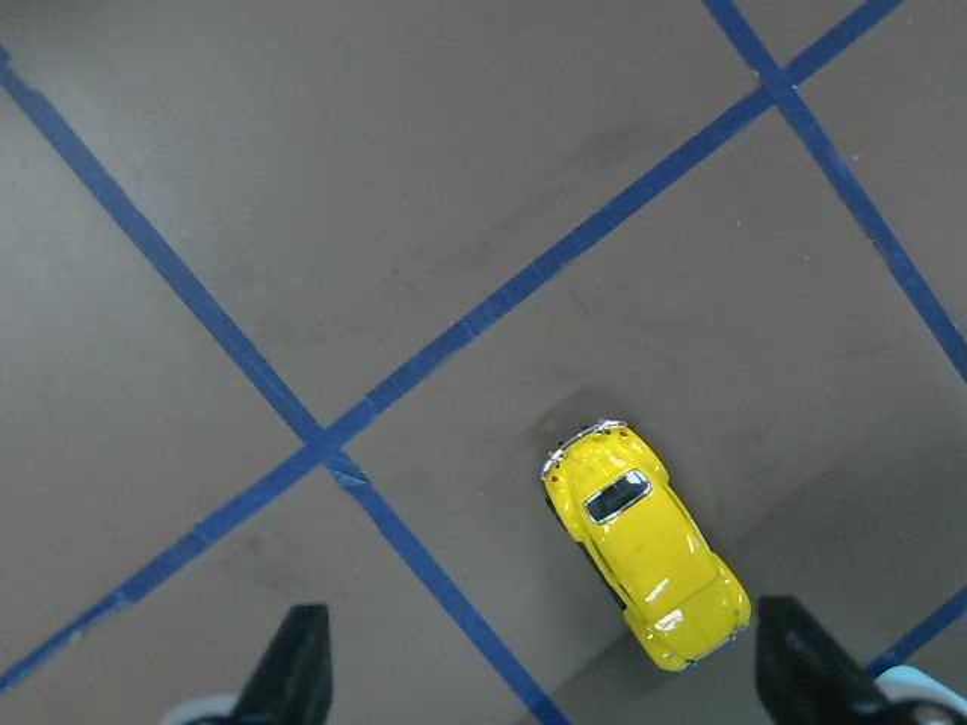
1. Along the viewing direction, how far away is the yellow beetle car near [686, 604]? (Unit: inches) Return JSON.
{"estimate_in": 10.8}
